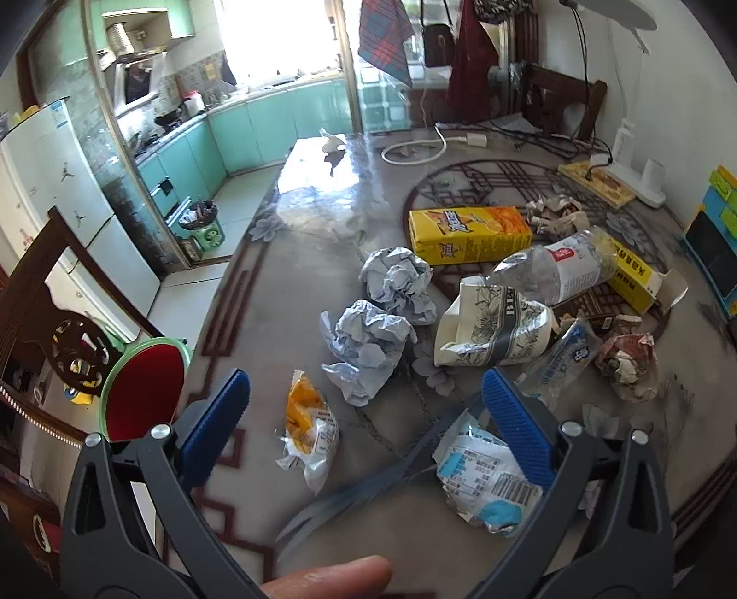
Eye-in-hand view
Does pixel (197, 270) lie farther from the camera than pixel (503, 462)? yes
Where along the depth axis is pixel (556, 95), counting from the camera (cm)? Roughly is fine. 64
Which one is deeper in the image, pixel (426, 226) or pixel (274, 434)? pixel (426, 226)
